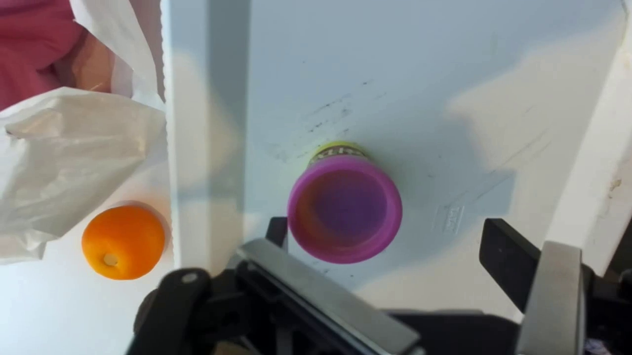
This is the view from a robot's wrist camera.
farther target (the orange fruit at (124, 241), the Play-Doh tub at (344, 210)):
the orange fruit
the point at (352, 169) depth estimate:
15.6 cm
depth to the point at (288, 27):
18.0 cm
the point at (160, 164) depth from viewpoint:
36.6 cm
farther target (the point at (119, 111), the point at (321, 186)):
the point at (119, 111)
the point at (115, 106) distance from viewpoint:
18.7 cm
